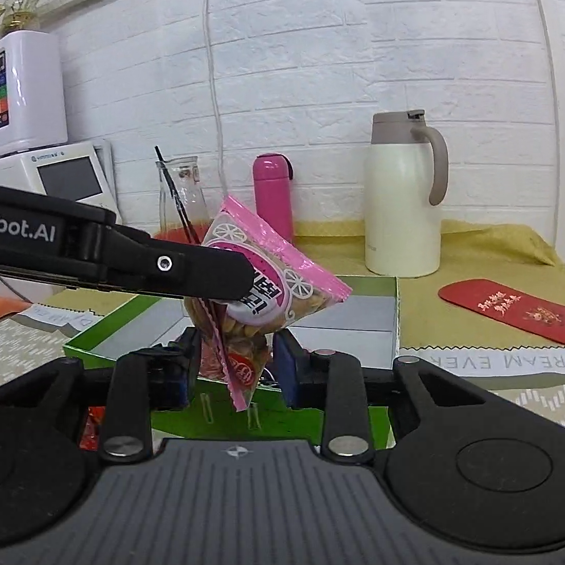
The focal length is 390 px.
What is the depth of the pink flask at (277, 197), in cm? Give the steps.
Real span ≈ 6.2 cm
Edge pixels: (255, 197), (290, 197)
Span in the image = 290 − 255 = 35 px
Distance from the camera = focal length × real span / span in the image = 390 × 6.2 / 35 = 69.1 cm
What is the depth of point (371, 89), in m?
0.622
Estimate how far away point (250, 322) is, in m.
0.133
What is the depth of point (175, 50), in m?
0.748
